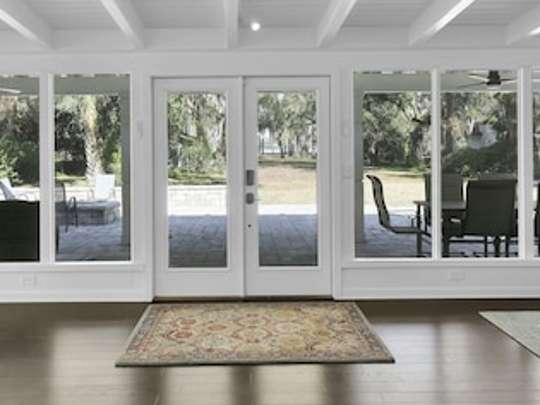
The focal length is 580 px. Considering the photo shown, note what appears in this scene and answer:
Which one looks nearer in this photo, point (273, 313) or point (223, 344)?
point (223, 344)

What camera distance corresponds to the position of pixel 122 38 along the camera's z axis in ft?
17.0

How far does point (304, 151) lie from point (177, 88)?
1.35 metres

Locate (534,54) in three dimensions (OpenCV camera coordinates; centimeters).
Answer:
(247, -140, 550)

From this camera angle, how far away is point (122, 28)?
4349 millimetres

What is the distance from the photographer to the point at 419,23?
4950 millimetres

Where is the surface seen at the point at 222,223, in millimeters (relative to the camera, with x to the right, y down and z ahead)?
(-461, 193, 5550)

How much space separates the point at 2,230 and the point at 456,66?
4.57 metres

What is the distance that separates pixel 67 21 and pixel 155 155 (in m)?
1.43

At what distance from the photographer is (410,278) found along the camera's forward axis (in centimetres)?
563

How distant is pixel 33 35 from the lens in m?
4.49

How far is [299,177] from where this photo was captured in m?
5.57

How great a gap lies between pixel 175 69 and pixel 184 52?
179mm

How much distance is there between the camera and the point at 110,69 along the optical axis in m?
5.35

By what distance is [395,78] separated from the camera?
5.57 meters

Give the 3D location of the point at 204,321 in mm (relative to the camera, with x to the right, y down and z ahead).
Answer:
(-533, 946, 4803)

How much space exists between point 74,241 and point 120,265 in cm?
51

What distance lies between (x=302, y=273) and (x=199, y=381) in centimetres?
220

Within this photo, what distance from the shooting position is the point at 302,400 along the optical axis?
3363 millimetres

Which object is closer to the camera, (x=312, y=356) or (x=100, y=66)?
(x=312, y=356)
